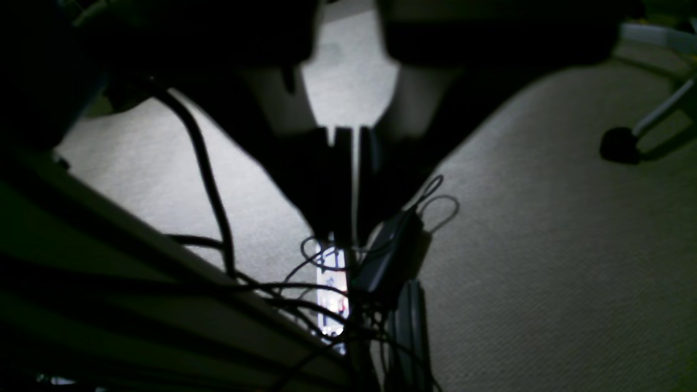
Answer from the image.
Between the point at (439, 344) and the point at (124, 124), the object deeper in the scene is the point at (124, 124).
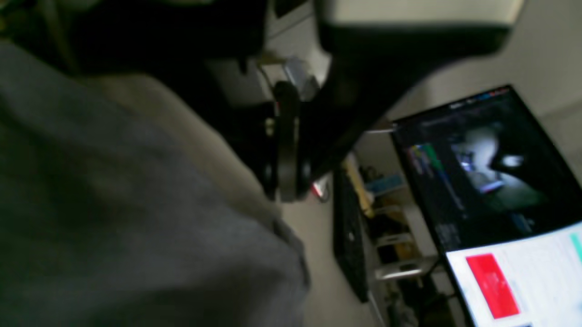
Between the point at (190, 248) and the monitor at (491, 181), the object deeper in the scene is the monitor at (491, 181).
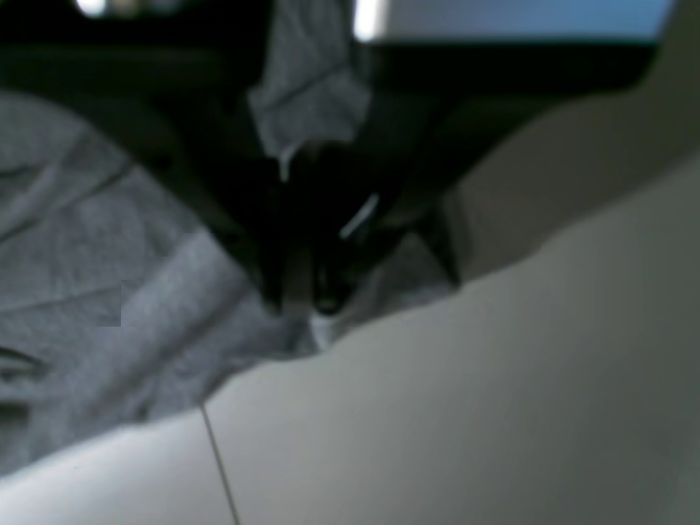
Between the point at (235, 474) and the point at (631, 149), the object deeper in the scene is the point at (235, 474).
